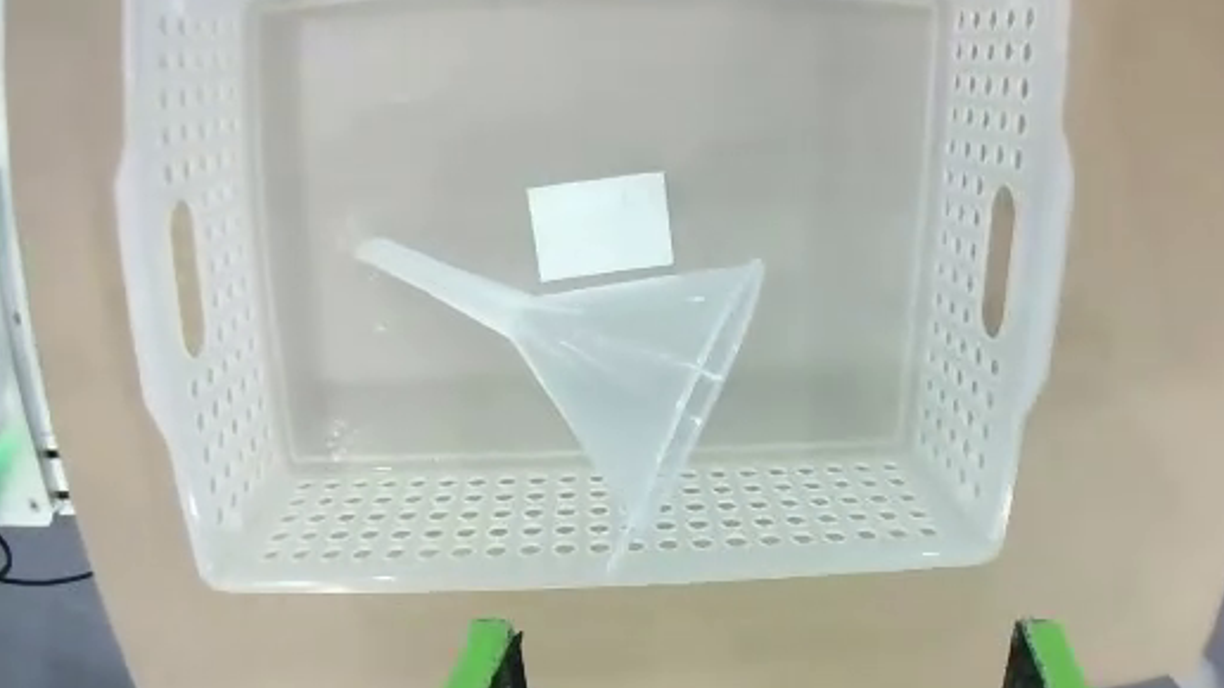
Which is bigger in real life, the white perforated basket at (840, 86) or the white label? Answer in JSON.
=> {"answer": "white perforated basket"}
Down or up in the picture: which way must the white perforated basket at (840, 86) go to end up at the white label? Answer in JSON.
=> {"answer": "down"}
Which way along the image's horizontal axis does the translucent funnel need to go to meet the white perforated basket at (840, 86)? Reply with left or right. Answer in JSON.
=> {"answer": "right"}
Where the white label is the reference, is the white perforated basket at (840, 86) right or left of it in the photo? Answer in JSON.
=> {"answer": "right"}
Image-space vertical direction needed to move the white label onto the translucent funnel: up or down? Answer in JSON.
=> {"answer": "down"}
